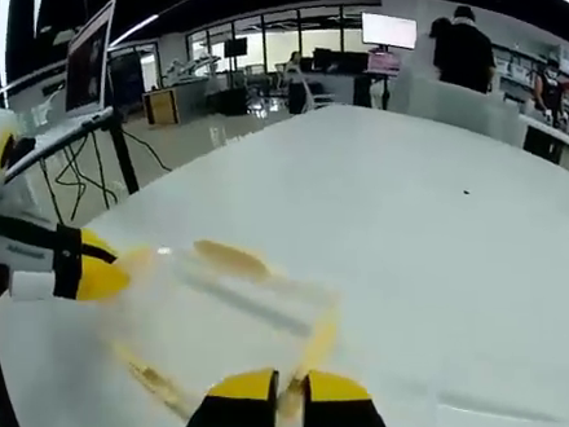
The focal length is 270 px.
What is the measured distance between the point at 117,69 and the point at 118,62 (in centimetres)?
15.0

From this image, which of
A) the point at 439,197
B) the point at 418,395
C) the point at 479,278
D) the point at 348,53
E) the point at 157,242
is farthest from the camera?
the point at 348,53

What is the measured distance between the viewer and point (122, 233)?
12.73 inches

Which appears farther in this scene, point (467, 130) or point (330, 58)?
point (330, 58)

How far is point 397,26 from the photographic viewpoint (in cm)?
193.2

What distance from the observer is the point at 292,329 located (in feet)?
0.642

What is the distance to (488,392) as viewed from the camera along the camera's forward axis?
123 mm

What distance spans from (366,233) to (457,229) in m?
0.126

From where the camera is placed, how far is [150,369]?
0.535 feet

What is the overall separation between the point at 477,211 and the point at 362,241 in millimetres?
209

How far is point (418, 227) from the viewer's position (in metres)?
0.302

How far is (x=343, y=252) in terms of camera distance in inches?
10.59

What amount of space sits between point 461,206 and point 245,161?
38.2 cm

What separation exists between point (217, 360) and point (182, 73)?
489.3cm

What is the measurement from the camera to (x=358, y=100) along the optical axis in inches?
131.73

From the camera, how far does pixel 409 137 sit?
635mm

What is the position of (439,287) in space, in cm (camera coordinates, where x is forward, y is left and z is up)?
(21.8, -14.5, -6.7)

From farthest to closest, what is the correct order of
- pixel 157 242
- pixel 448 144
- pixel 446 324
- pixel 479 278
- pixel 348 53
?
pixel 348 53
pixel 448 144
pixel 157 242
pixel 479 278
pixel 446 324

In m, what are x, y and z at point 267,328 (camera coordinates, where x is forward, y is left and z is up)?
(0.198, 0.014, -0.089)

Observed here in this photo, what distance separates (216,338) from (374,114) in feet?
2.973

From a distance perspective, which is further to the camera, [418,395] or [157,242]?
[157,242]

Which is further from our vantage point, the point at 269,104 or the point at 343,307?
the point at 269,104

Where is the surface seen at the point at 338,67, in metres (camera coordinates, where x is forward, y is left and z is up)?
(3.744, -0.822, 2.283)
